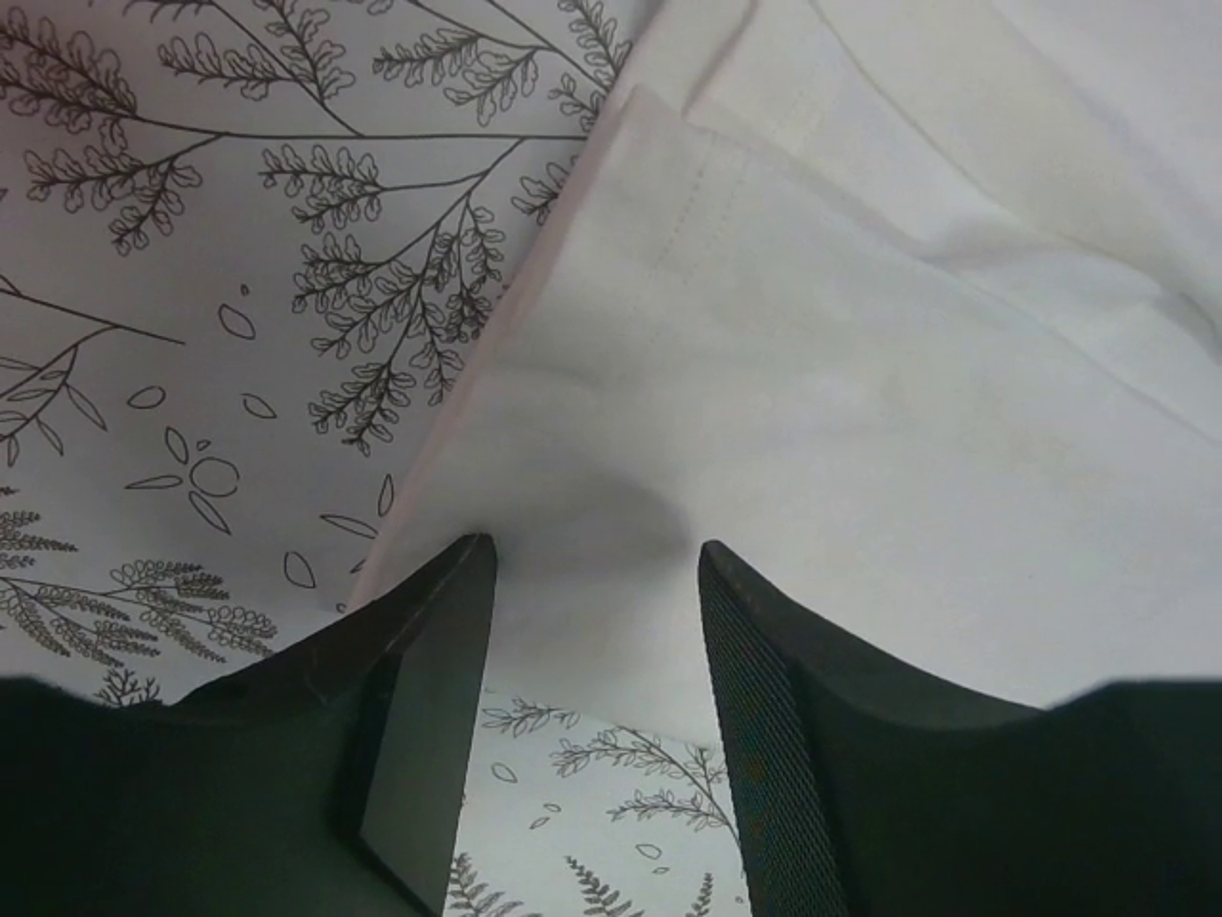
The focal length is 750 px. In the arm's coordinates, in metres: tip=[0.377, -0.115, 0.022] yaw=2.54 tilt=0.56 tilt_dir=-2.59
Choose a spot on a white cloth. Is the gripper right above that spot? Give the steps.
White cloth: pixel (715, 362)
Where the gripper would land: (579, 537)
Offset right in the image ≈ 0.026 m
Offset up in the image ≈ 0.036 m
Image right, in the arm's axes = (cos(yaw), sin(yaw)) = (cos(2.54), sin(2.54)) = (-0.824, 0.566)
Image up, in the arm's axes = (-sin(yaw), cos(yaw)) = (-0.566, -0.824)
Move = offset right · image right + offset up · image up = 0.026 · (-0.824, 0.566) + 0.036 · (-0.566, -0.824) = (-0.042, -0.015) m
Goal = tip + move = (0.377, -0.115) + (-0.042, -0.015) = (0.335, -0.130) m
Length of the move = √((-0.042)² + (-0.015)²) = 0.045 m
Lined up (within 0.02 m)? 0.045 ≥ 0.02, so no
